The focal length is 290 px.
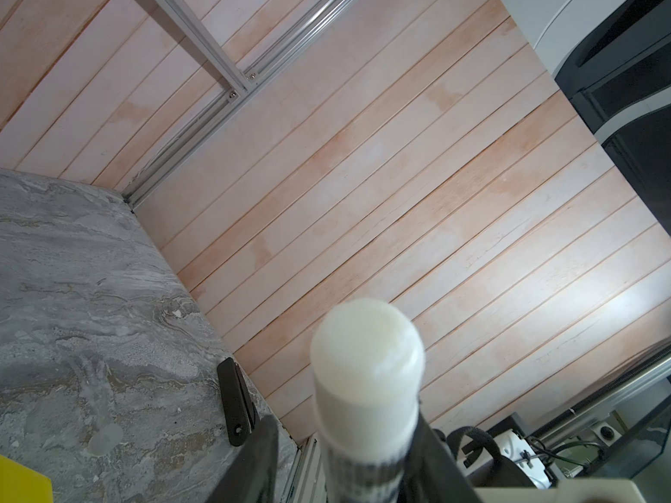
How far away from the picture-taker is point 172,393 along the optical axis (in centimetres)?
48.2

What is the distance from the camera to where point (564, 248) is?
662mm

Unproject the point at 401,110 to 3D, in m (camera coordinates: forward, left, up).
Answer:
(0.690, -0.157, 0.310)

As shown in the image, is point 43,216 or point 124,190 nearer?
point 43,216

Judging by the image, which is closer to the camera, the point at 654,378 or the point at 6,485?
the point at 6,485

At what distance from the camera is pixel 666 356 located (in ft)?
1.99

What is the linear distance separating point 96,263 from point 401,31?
0.77 m

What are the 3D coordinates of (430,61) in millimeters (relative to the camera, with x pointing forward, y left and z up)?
(677, -218, 408)

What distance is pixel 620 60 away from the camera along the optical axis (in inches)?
78.98

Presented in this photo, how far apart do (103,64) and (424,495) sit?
66.6cm

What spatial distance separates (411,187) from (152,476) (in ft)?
2.22

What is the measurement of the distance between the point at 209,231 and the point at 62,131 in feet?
1.03

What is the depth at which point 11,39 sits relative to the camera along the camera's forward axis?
387 mm

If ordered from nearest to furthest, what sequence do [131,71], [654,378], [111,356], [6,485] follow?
[6,485], [111,356], [131,71], [654,378]

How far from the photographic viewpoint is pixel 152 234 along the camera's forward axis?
758 mm

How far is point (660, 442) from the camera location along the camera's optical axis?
21.11 inches

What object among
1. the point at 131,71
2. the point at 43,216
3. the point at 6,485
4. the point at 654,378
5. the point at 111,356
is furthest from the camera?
the point at 654,378

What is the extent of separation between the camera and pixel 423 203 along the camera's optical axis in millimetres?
696

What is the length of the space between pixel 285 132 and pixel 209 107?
185 mm

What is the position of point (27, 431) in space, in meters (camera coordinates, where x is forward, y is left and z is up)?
(0.310, 0.331, -0.180)

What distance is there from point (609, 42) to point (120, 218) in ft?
9.96

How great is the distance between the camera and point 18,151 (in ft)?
1.61
